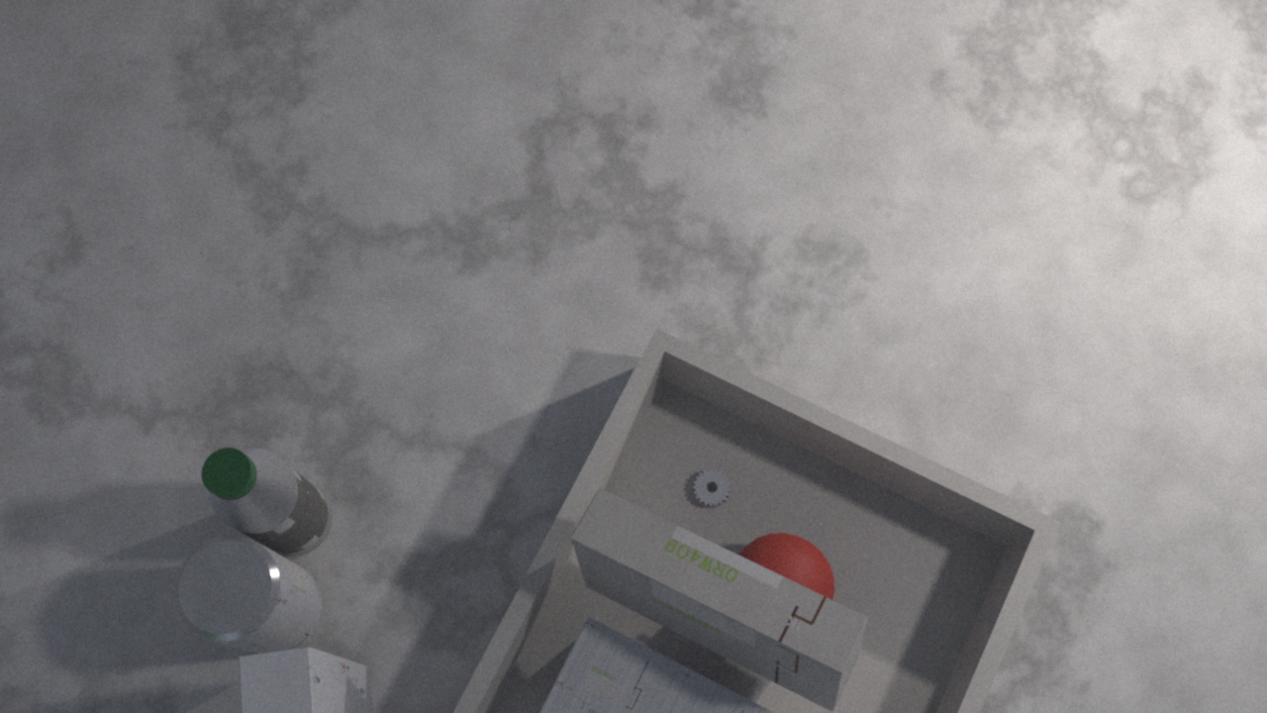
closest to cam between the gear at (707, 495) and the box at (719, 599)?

the box

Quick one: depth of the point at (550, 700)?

33.7 inches

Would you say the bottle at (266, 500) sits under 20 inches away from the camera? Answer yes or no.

no

